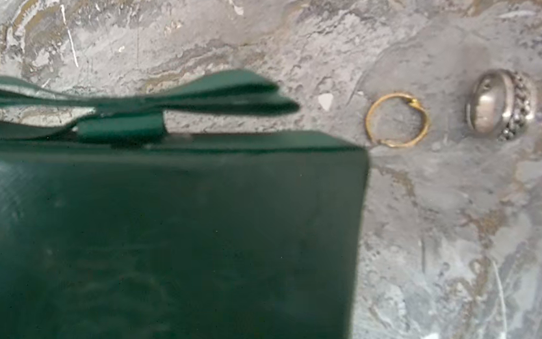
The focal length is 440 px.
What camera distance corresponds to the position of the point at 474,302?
18.9 cm

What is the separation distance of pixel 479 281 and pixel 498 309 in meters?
0.010

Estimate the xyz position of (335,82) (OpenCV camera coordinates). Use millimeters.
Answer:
(22, -32, 183)

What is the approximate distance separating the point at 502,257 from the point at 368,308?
47 millimetres

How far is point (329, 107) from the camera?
183 mm

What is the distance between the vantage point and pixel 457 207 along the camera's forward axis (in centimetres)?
18.8

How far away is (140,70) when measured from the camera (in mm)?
177

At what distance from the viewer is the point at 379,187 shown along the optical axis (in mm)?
186

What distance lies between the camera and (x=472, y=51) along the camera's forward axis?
0.187 metres

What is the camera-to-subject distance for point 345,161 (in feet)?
0.279

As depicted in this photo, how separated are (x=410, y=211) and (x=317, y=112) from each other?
0.153 feet

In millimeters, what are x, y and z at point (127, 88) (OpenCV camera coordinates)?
(-60, -32, 176)

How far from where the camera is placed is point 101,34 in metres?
0.175

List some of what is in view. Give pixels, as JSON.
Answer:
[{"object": "silver ring", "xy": [502, 103]}, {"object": "bow", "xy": [126, 101]}, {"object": "gold ring", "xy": [397, 120]}]

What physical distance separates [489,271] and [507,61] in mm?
69
